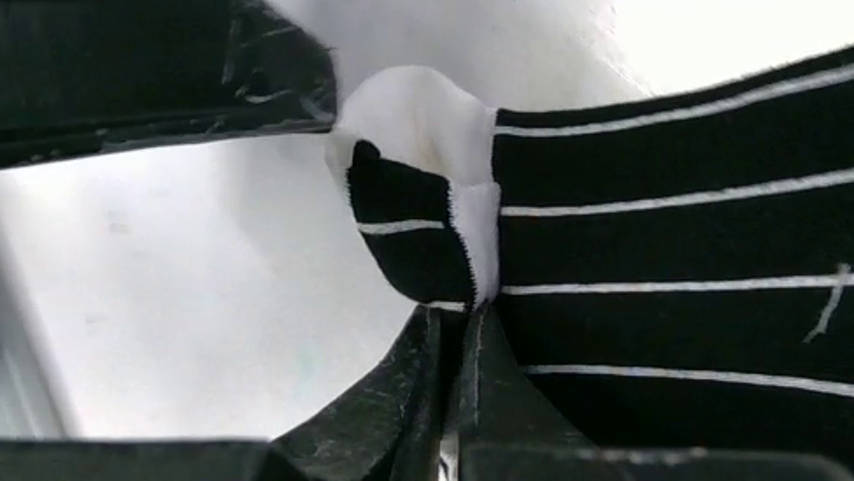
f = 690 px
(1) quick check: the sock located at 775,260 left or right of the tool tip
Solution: right
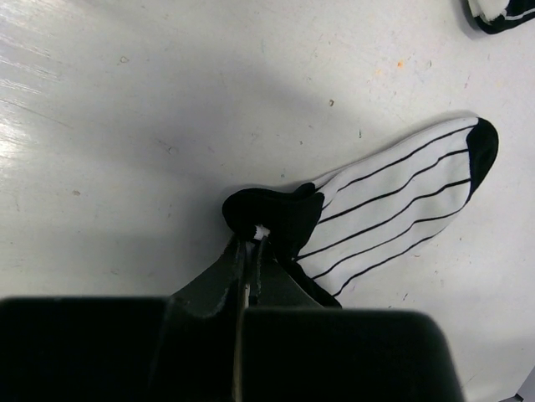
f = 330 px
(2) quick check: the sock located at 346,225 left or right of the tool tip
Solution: right
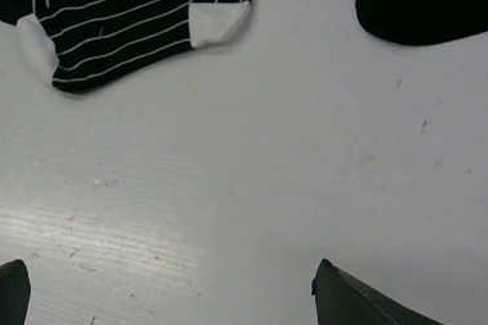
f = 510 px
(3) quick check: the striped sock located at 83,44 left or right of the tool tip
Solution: left
